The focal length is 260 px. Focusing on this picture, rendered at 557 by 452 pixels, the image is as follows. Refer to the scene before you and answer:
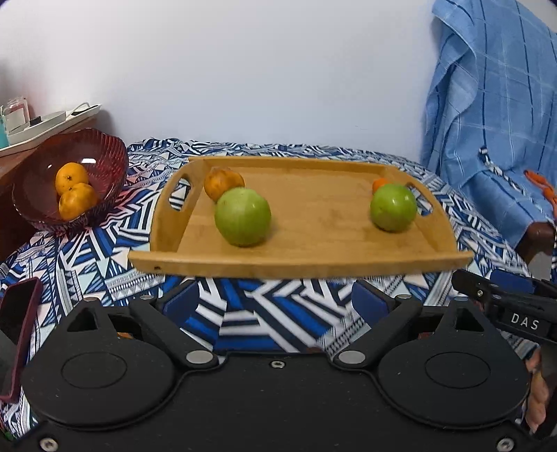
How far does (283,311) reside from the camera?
0.218 metres

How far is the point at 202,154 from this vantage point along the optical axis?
21.43 inches

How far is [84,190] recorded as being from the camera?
30.0 cm

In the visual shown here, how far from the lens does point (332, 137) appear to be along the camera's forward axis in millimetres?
686

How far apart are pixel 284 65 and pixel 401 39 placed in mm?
339

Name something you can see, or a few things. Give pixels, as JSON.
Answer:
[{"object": "red glass bowl", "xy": [101, 163]}, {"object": "wooden tray", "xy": [313, 254]}, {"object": "wooden side table", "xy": [10, 163]}]

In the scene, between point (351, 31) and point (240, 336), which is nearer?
point (240, 336)

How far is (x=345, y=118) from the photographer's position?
655 millimetres

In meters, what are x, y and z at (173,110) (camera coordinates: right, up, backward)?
(-0.274, 0.288, -0.612)

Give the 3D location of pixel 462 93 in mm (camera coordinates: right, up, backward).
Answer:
(488, 329, -492)

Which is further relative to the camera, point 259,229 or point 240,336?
point 259,229

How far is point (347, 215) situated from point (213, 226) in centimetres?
16.9

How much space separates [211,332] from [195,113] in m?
0.587

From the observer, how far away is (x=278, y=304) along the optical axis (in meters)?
0.223

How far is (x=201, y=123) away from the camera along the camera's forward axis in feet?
2.102

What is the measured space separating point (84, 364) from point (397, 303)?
0.112 metres

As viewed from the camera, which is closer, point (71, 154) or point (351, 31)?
point (71, 154)

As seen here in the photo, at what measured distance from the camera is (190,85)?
22.76 inches
